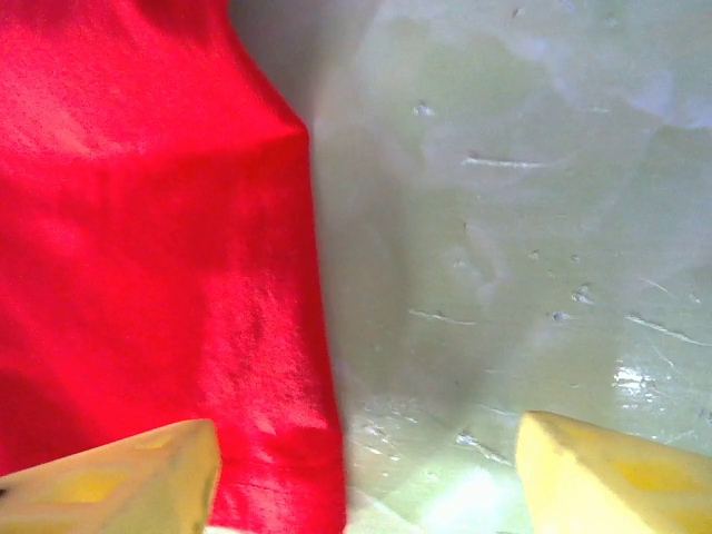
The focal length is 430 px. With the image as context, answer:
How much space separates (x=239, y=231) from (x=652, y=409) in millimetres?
106

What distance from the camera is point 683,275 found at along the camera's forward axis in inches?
3.50

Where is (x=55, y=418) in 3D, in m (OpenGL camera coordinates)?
(-0.100, -0.050, -0.140)

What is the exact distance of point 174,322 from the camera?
0.12 m

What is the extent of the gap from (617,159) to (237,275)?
0.09 metres

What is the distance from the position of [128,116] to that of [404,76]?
0.234 ft

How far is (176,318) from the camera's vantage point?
0.399 ft

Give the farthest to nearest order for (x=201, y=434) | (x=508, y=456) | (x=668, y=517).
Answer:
1. (x=508, y=456)
2. (x=201, y=434)
3. (x=668, y=517)

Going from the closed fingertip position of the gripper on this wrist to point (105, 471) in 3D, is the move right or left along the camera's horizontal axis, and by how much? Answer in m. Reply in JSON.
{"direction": "left", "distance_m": 0.044}

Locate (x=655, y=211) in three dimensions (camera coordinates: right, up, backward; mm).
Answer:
(61, 11, -88)

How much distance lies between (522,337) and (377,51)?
0.239 ft

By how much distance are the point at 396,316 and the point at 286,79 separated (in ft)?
0.21

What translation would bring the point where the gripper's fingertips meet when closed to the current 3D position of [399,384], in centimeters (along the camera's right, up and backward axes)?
(0.9, 0.7, -1.7)

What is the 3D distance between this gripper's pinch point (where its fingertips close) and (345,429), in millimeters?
26

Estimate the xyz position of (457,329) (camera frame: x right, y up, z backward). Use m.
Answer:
(0.024, -0.015, -0.104)

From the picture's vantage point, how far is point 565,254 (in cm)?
9.4

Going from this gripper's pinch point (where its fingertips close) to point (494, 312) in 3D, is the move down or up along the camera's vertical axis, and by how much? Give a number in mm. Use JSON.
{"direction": "up", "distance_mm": 26}

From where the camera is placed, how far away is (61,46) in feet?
0.36

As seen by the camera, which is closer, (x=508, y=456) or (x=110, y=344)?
(x=508, y=456)

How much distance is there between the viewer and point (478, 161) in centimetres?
9.5

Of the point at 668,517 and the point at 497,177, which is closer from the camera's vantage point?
the point at 668,517

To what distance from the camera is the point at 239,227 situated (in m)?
0.11

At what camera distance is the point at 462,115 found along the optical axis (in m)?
0.09

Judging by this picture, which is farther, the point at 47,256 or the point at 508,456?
the point at 47,256

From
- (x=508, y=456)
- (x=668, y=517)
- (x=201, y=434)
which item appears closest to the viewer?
(x=668, y=517)

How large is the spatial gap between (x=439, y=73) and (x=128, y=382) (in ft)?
0.40

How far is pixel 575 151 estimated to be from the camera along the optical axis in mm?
90
